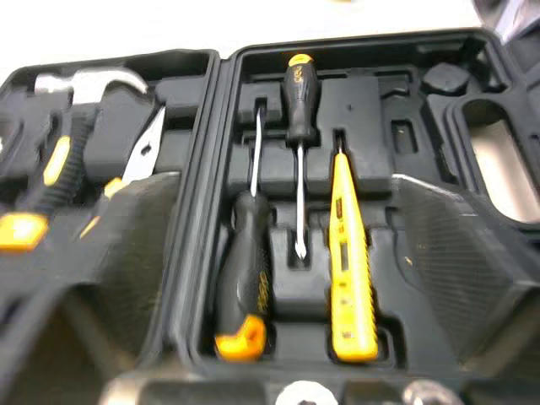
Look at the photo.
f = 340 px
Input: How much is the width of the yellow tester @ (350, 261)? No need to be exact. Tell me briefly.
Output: For the yellow tester @ (350, 261), the width is 0.02 m.
